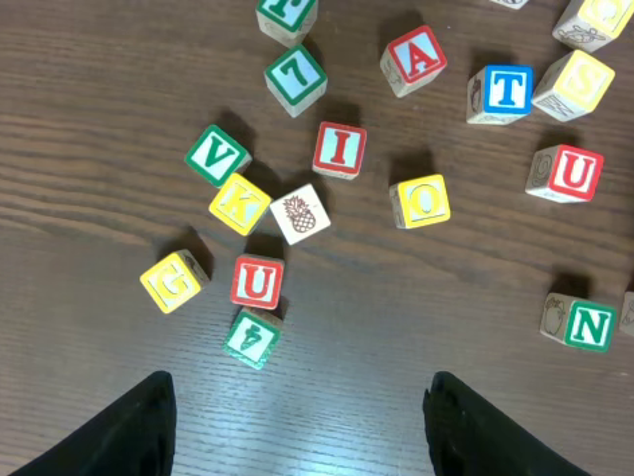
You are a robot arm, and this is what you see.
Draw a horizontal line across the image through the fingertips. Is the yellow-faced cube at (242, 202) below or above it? above
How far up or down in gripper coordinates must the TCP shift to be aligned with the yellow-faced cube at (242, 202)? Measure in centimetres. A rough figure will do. 3 cm down
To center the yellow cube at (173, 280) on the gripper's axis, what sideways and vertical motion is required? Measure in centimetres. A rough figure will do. 8 cm left / 7 cm down
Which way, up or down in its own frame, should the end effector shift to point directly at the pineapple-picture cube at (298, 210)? down
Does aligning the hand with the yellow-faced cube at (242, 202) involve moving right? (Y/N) N
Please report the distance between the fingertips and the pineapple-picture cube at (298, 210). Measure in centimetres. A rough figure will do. 19 cm
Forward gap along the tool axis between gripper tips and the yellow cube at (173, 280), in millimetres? 171 mm
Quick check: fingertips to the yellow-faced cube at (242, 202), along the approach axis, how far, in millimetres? 190 mm
